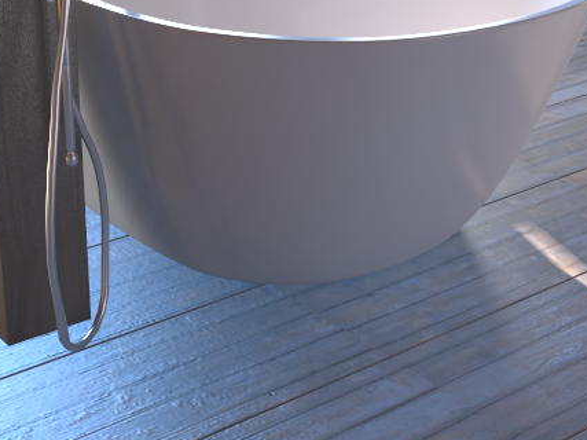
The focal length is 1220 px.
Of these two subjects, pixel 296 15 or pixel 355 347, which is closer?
pixel 355 347

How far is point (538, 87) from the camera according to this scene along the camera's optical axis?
2.50 m

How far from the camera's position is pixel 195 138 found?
7.72 ft

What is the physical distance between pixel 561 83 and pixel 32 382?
7.54ft

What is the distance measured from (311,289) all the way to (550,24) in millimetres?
773

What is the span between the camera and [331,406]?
2276 mm

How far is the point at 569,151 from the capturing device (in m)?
3.45

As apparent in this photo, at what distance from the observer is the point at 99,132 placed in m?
2.59

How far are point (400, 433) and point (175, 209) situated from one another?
68 cm

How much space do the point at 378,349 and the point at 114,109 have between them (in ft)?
2.38

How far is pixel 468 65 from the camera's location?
7.45ft

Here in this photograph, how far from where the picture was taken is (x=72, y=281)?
8.14ft

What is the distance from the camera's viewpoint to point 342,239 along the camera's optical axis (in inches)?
98.8

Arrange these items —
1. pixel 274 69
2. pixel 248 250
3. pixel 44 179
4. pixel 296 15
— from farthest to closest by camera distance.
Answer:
pixel 296 15 → pixel 248 250 → pixel 44 179 → pixel 274 69

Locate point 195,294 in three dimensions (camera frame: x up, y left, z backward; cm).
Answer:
(-16, 21, -265)

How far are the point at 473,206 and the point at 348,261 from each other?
1.09 ft

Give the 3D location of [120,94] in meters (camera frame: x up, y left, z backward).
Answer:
(0.25, 0.35, -2.44)

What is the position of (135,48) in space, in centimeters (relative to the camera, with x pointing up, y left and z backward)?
(33, 30, -231)

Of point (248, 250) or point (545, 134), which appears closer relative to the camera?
point (248, 250)

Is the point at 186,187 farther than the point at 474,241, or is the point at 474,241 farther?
the point at 474,241

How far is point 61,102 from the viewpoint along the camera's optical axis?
2318 millimetres

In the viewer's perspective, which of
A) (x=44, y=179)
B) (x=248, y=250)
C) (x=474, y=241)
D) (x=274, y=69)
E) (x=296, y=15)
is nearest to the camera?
(x=274, y=69)

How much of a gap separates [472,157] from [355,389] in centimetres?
54
